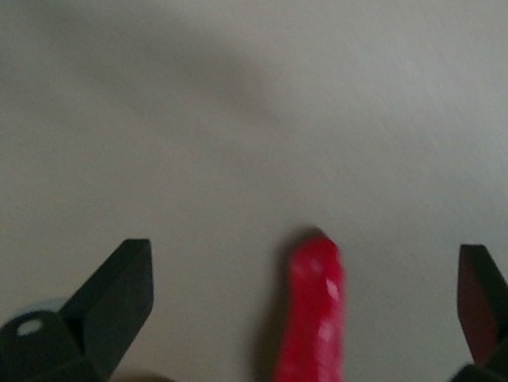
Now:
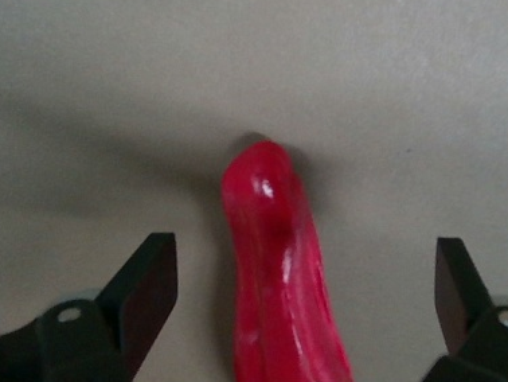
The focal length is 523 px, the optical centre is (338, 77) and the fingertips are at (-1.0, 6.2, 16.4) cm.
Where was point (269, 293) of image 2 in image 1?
[307, 341]
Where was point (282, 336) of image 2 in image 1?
[311, 372]
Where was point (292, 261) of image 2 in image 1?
[327, 322]
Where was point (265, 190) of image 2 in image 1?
[319, 269]
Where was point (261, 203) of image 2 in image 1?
[315, 278]
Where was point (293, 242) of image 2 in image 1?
[330, 309]
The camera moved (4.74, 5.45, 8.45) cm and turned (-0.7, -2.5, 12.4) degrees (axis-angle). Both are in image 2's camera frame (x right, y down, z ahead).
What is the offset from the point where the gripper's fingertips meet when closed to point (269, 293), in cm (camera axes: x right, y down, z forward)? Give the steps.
In image 1: (307, 341)
Lens distortion: small
With the camera's turn undone = (307, 341) rotated by (0.7, 2.5, -12.4) degrees = (386, 331)
Disparity in x = 386 - 269 = 117 px
Pixels from centre = 386 - 338 = 48 px
Depth = (focal length * move right - pixels from centre * move ahead) / disparity = (523 * 4.74 - 48 * 8.45) / 117 = (2479.02 - 405.6) / 117 = 2073.42 / 117 = 17.7 cm
Right of the camera = (x - centre x) * depth / focal length = (269 - 338) * 17.7 / 523 = -2.3 cm
Down from the camera = (y - centre y) * depth / focal length = (293 - 77) * 17.7 / 523 = 7.3 cm
From the fingertips = (right, down, depth) - fingertips = (-2.3, 7.3, 17.7) - (-1.0, 6.2, 16.4) = (-1.3, 1.1, 1.3) cm
Between the fingers? maybe
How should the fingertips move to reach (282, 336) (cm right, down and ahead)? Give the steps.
In image 1: (311, 372)
Lens distortion: small
With the camera's turn undone = (311, 372) rotated by (0.7, 2.5, -12.4) degrees = (397, 361)
Disparity in x = 397 - 282 = 115 px
Pixels from centre = 397 - 338 = 59 px
Depth = (focal length * move right - pixels from centre * move ahead) / disparity = (523 * 4.74 - 59 * 8.45) / 115 = (2479.02 - 498.55) / 115 = 1980.47 / 115 = 17.2 cm
Right of the camera = (x - centre x) * depth / focal length = (282 - 338) * 17.2 / 523 = -1.8 cm
Down from the camera = (y - centre y) * depth / focal length = (336 - 77) * 17.2 / 523 = 8.5 cm
From the fingertips = (right, down, depth) - fingertips = (-1.8, 8.5, 17.2) - (-1.0, 6.2, 16.4) = (-0.8, 2.3, 0.8) cm
Between the fingers? no
